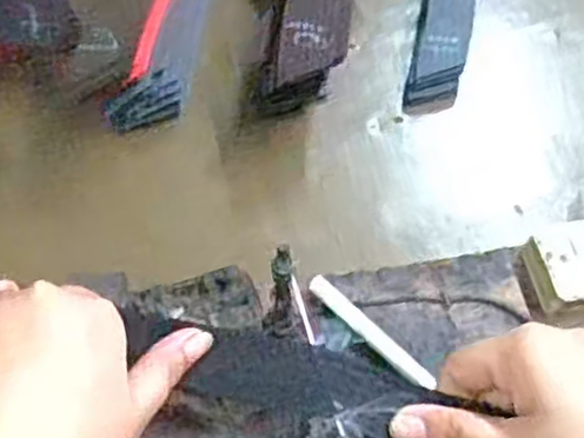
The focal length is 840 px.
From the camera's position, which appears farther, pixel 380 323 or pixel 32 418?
pixel 380 323

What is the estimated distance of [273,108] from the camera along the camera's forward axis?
1.801ft

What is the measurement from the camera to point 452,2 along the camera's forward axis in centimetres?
57.7

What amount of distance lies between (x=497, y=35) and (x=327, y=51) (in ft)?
0.558

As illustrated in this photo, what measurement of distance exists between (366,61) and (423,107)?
54 mm

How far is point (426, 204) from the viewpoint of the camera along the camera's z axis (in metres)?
0.522

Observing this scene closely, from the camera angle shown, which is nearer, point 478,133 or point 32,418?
point 32,418

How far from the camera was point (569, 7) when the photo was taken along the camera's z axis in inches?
24.79

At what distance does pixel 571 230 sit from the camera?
0.448m

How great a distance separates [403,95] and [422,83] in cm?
1.5

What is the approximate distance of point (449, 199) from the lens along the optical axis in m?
0.523

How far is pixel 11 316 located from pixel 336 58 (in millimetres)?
276

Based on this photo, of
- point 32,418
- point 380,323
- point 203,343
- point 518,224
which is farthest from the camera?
point 518,224

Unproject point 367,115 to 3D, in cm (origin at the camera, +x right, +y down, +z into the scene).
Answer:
(5.0, -6.8, 55.3)

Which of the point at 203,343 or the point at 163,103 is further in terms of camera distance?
the point at 163,103

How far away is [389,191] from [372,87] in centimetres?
8.0

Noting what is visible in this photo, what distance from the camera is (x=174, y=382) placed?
0.335m

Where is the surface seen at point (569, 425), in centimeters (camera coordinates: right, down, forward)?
(9.8, 7.3, 30.1)

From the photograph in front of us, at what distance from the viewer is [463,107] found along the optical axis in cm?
56.7

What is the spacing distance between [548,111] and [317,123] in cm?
15.5

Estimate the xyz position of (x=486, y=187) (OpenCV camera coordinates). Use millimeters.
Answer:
(121, -19, 525)

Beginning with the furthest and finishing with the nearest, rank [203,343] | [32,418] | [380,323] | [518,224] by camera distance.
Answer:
[518,224] → [380,323] → [203,343] → [32,418]
